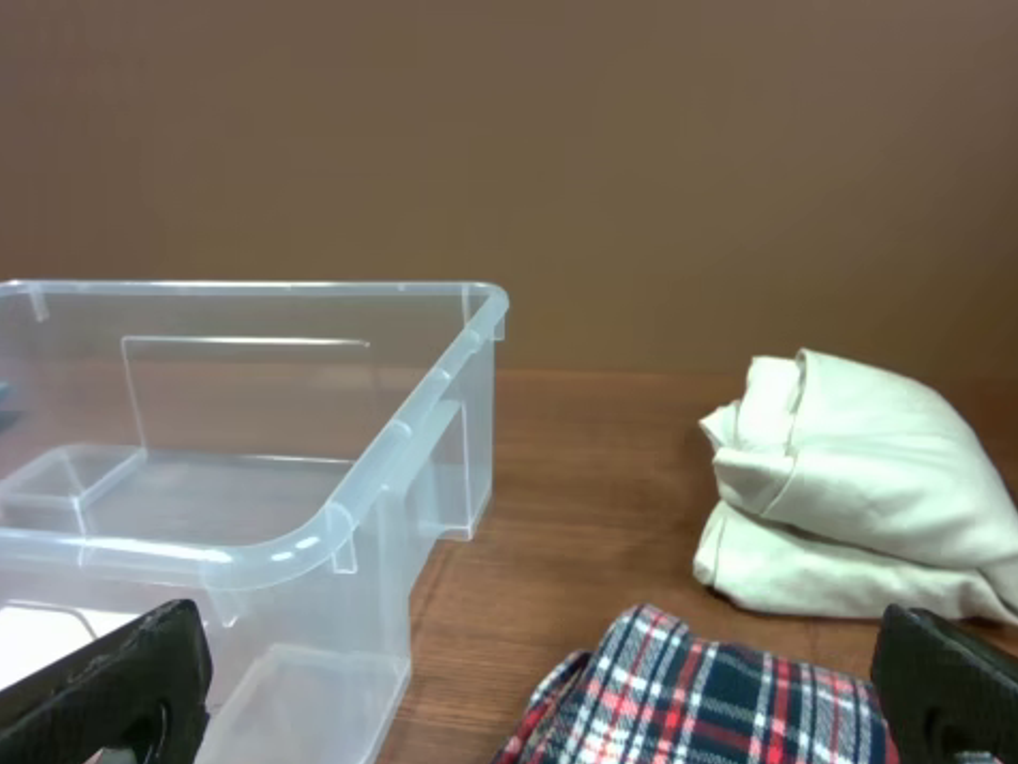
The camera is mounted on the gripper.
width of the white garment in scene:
13.9 centimetres
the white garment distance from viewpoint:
32.8 centimetres
